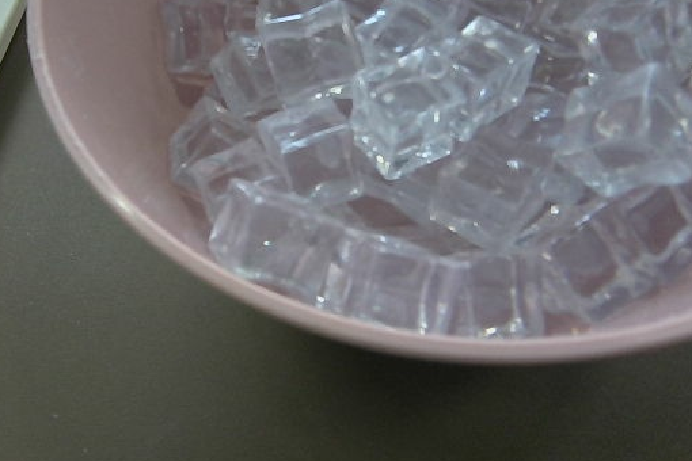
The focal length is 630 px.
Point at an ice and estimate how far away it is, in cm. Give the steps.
Pixel: (307, 138)
Edge pixels: (294, 106), (334, 204)
Apparent size = √((334 − 294)² + (204 − 106)²) = 106 px
Real size ≈ 2.9 cm
Distance = focal length × real size / apparent size = 630 × 2.9 / 106 = 17.2 cm
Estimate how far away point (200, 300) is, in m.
0.211
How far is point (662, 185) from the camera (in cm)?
14.8
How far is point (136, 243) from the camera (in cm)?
22.4
